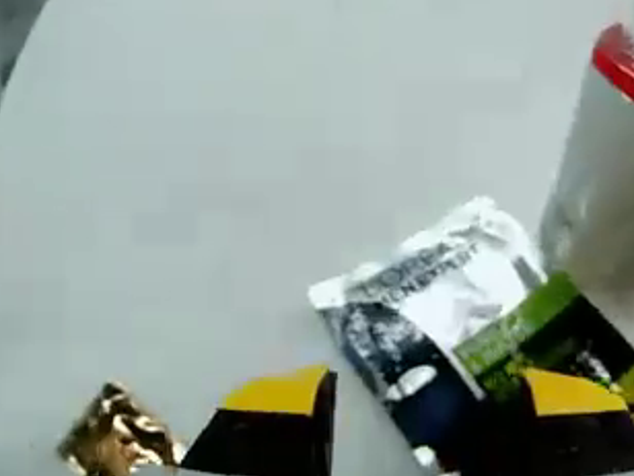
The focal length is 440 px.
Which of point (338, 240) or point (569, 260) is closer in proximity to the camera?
point (569, 260)

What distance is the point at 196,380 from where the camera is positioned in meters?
0.213

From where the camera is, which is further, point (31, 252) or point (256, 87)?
point (256, 87)

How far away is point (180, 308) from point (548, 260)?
7.91 inches

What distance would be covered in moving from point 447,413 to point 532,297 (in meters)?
0.072

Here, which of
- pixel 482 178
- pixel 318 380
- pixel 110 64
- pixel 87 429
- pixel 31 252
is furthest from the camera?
pixel 110 64

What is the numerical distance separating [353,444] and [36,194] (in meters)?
0.318

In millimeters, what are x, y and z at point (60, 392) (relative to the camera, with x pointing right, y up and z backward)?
(-158, -96, -220)

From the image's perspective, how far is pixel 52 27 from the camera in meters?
0.551

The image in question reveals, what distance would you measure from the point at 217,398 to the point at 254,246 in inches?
3.54

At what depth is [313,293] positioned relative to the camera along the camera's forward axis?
222 mm

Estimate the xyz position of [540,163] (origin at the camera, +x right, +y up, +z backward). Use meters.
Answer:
(0.139, 0.045, -0.245)

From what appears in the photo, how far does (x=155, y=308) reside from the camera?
241 mm

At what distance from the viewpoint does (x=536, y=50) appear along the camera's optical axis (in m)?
0.310

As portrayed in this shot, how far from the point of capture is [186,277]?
0.817 feet

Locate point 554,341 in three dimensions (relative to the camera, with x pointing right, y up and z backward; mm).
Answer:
(110, -53, -183)

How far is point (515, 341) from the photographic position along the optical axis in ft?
0.616

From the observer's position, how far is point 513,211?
0.756ft

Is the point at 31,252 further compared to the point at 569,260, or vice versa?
the point at 31,252

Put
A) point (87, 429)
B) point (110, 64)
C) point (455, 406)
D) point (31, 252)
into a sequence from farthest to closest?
1. point (110, 64)
2. point (31, 252)
3. point (87, 429)
4. point (455, 406)

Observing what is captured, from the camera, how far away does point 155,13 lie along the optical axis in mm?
478

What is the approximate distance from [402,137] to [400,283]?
0.109 metres

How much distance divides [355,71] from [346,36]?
0.192 feet
